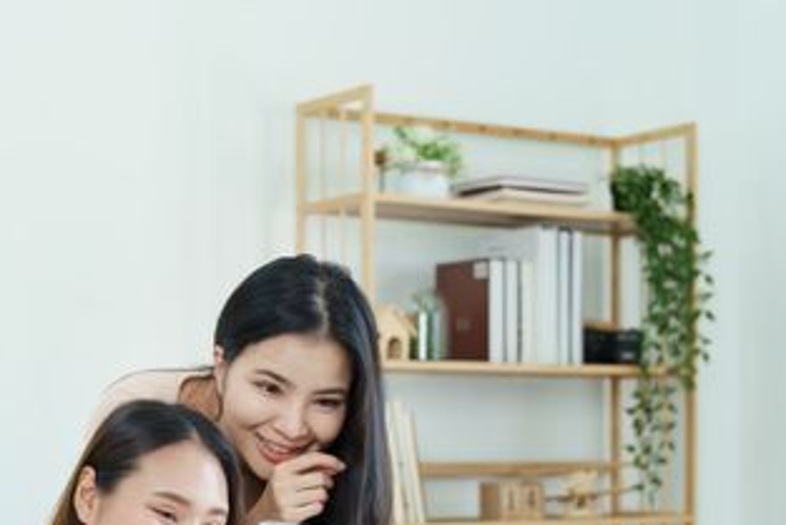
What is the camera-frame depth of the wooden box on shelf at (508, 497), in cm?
422.7
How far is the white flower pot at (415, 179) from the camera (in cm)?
406.1
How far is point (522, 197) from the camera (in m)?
4.176
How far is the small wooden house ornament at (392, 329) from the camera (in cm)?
405.1
